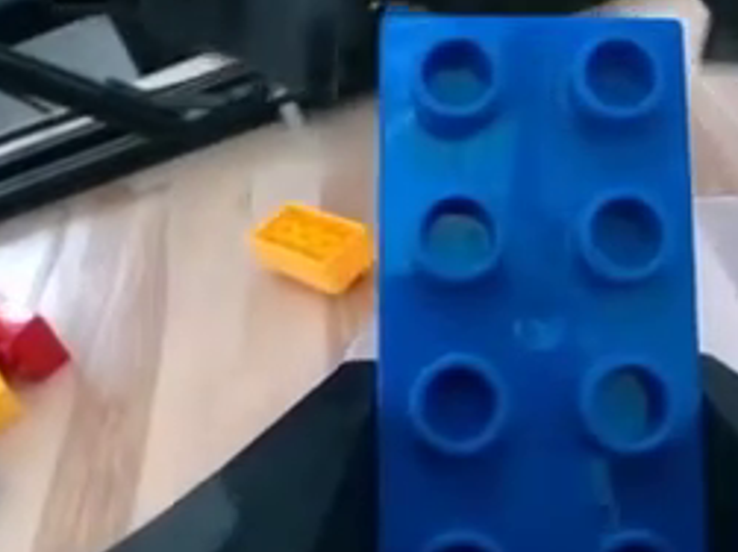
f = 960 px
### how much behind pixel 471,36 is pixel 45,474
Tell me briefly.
0.350 m behind.

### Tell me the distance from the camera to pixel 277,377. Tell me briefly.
Depth: 0.441 m.

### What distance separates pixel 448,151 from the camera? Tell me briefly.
Depth: 0.097 m.

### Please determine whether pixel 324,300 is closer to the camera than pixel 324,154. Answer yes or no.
Yes

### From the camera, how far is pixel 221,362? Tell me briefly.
About 0.465 m from the camera.

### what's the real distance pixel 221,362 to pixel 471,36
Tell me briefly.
About 0.383 m apart.

